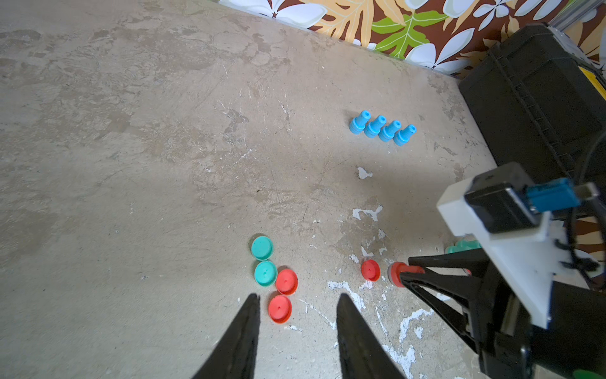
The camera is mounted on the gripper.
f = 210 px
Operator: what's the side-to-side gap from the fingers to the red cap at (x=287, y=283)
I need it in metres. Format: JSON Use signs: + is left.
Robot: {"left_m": 0.015}
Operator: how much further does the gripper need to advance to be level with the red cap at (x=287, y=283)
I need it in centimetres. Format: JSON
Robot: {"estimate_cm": 11.3}
